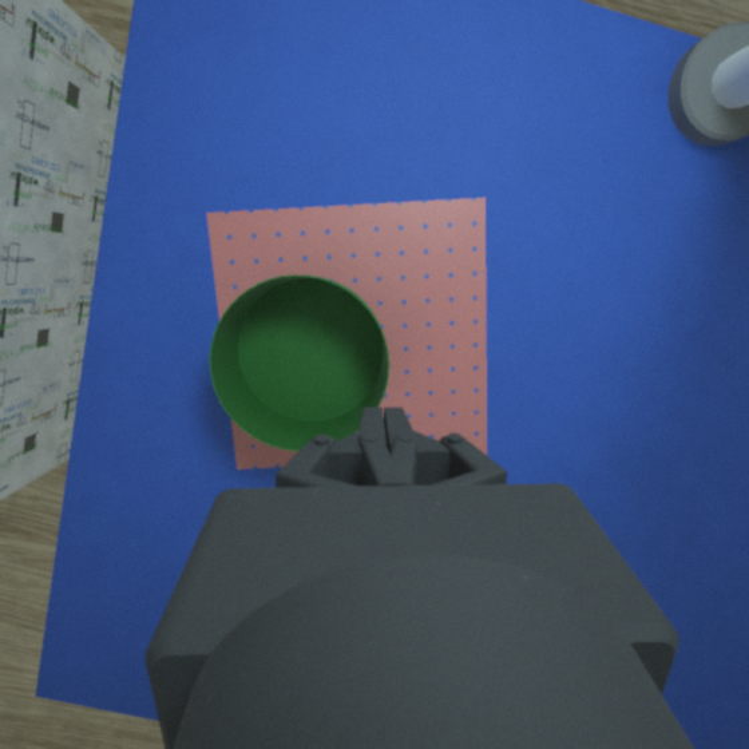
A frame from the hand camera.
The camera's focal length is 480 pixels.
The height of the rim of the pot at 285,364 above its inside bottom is 7 cm.
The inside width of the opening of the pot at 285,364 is 14 cm.
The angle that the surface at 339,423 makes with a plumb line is 3 deg.
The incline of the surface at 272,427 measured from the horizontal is 89 deg.
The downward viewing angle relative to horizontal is 78 deg.
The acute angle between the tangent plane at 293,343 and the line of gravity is 90 deg.
